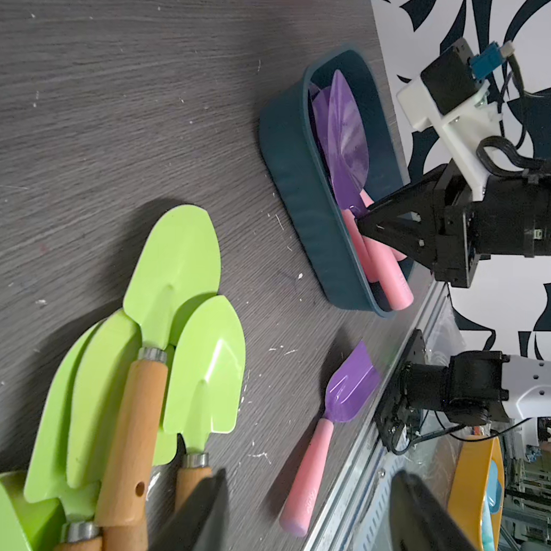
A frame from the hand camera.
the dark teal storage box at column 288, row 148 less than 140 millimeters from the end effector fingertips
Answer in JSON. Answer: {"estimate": false}
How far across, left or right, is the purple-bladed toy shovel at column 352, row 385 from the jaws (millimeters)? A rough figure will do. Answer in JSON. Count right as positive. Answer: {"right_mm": 58}
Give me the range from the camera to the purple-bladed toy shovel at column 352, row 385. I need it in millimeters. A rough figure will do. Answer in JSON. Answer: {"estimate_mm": 412}
